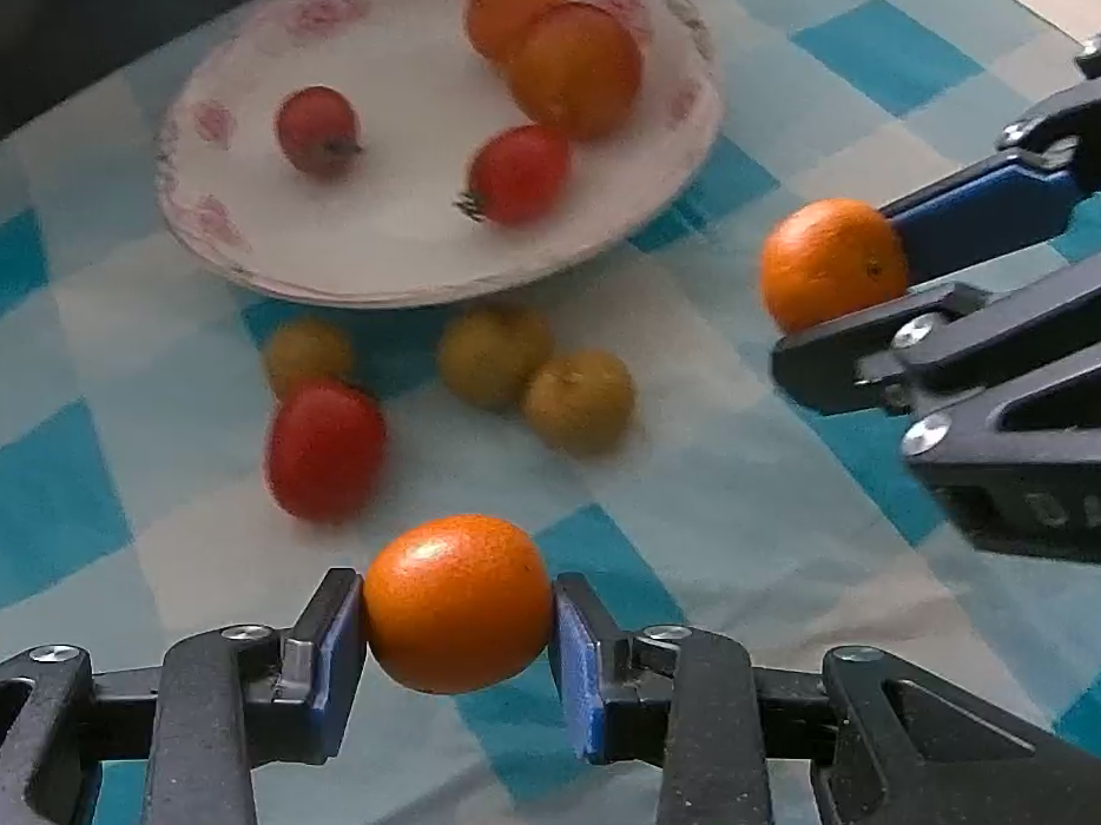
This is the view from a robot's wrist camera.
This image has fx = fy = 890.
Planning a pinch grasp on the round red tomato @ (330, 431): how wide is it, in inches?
Looks like 1.1 in.
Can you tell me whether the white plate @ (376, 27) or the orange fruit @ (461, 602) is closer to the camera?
The orange fruit is in front.
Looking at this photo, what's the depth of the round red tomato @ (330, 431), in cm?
20.9 cm.
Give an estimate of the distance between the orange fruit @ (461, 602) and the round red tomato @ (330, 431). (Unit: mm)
About 82 mm apart.
